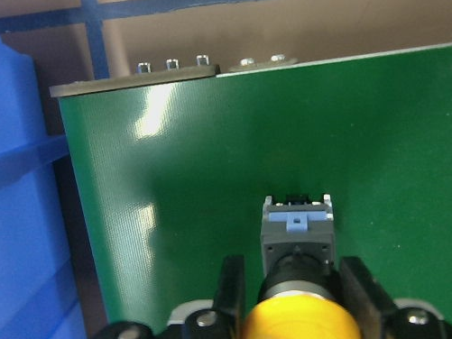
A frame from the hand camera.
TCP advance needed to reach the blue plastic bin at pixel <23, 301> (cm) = 6
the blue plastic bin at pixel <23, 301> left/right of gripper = left
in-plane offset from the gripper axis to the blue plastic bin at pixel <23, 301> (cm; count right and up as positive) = (-14, -4)
